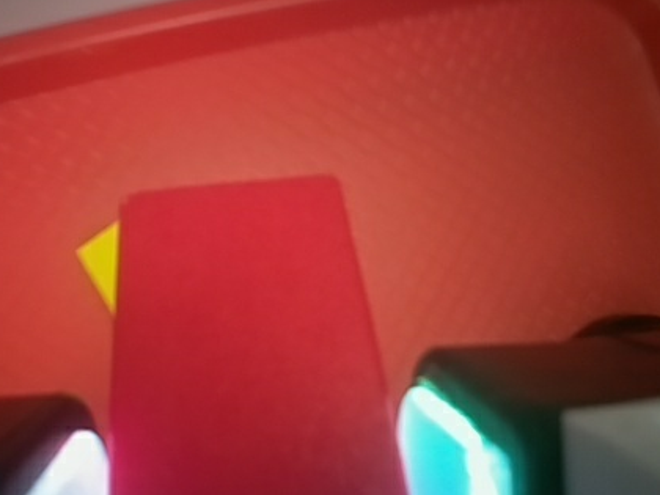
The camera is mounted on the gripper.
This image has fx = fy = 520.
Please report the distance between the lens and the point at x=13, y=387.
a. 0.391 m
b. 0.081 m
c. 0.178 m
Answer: c
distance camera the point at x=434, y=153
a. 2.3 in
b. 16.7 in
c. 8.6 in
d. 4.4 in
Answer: c
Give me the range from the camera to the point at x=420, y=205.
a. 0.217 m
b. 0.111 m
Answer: a
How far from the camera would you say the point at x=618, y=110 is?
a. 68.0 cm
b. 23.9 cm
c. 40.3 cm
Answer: b
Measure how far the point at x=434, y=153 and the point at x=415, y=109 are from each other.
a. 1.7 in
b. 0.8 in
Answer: b
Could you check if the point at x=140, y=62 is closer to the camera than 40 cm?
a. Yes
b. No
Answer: a
